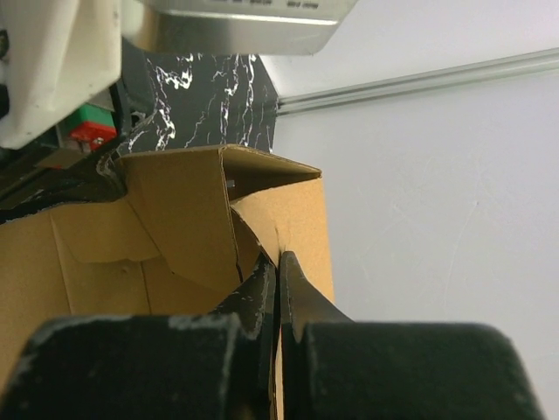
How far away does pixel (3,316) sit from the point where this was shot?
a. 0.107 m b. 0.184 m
b

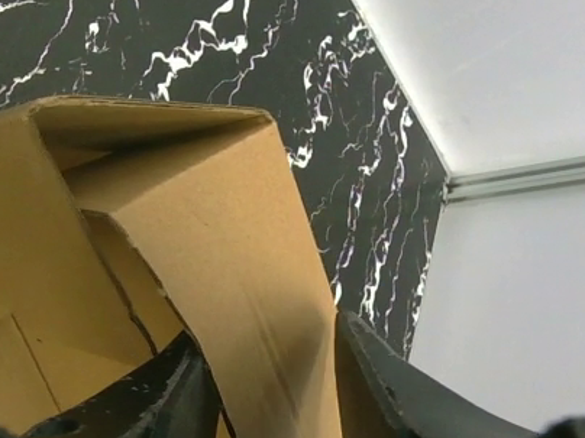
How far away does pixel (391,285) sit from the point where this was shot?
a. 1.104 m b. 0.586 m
b

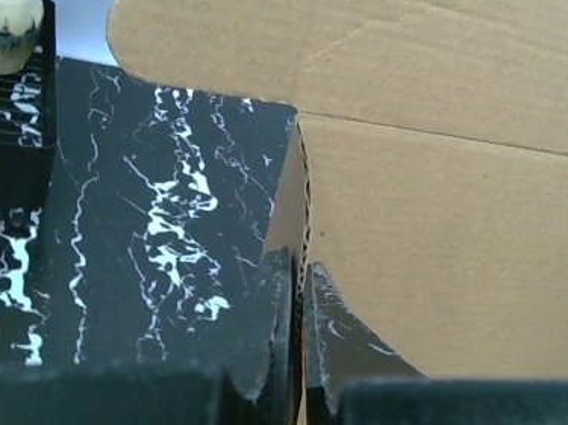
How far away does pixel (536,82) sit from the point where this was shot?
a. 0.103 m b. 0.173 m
b

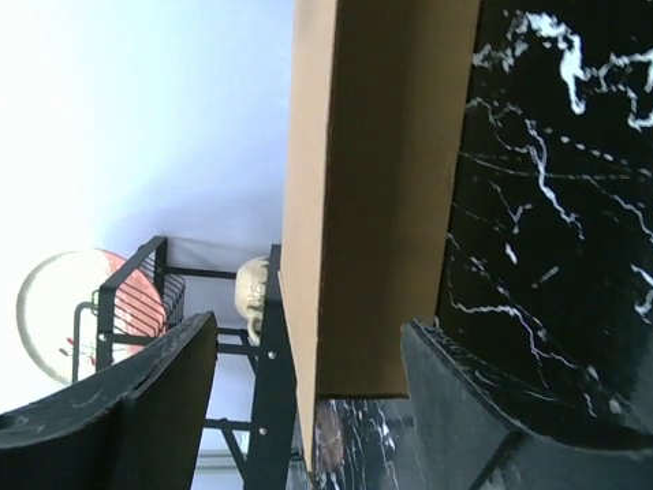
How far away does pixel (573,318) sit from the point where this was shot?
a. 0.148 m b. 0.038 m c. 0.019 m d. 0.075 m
a

